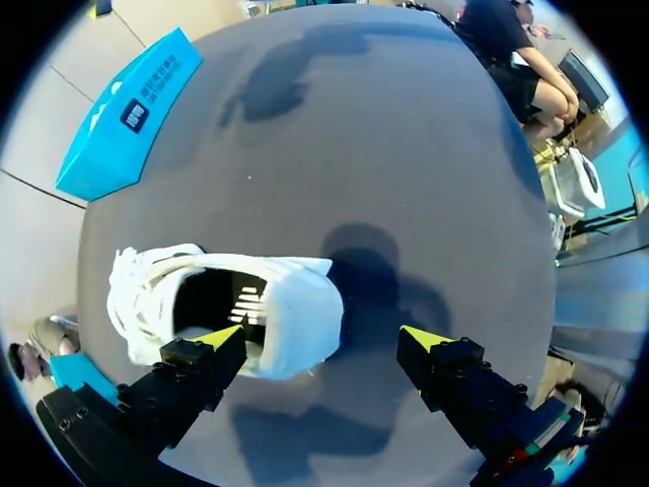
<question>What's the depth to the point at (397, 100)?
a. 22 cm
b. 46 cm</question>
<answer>a.</answer>
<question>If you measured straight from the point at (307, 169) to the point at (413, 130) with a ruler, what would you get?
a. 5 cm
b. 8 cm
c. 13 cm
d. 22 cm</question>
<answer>c.</answer>
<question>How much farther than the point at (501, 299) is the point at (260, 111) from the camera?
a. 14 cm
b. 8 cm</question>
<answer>b.</answer>
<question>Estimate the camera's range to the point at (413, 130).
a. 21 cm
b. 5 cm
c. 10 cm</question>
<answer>a.</answer>
